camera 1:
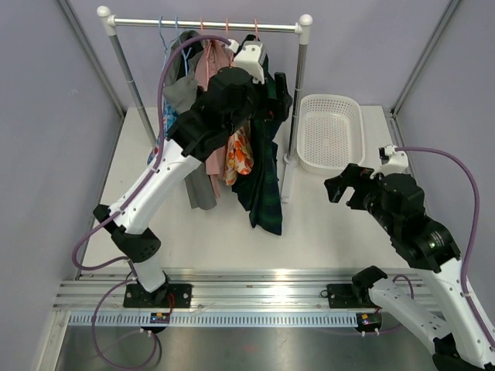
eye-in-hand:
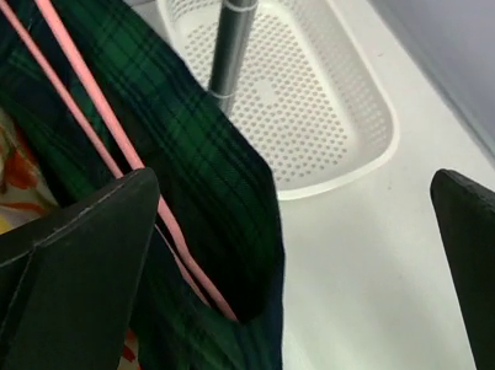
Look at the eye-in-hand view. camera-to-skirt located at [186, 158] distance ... 263 millimeters
